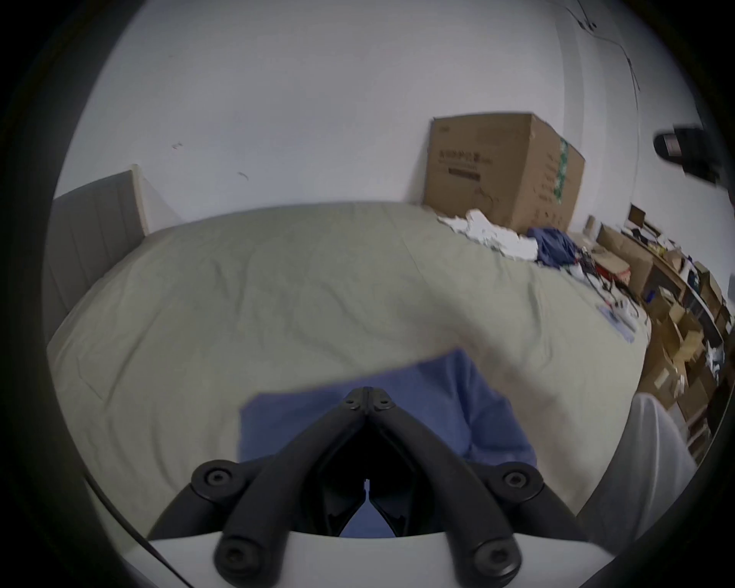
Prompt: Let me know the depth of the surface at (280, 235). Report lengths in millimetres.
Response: Roughly 556 millimetres

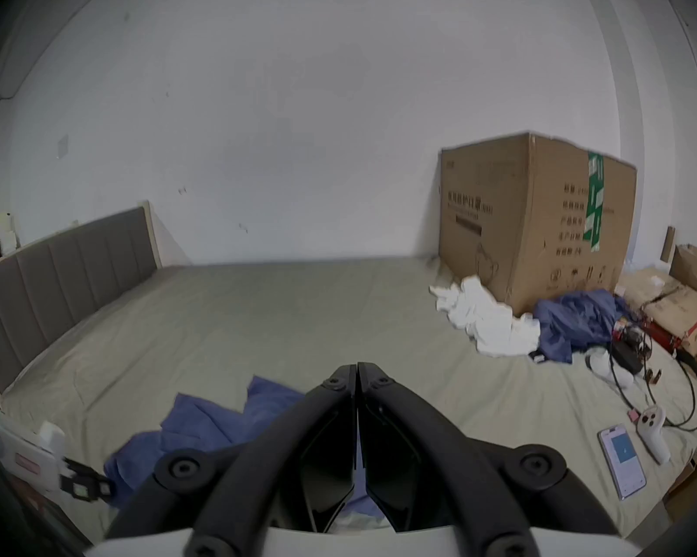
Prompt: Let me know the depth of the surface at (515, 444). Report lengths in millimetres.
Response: Roughly 273 millimetres

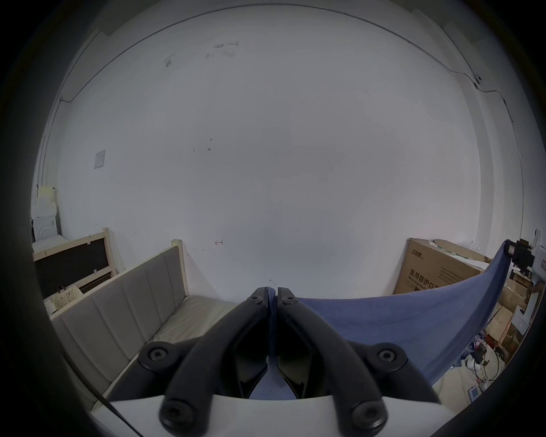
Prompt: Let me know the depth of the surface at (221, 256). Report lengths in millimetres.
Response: Roughly 905 millimetres

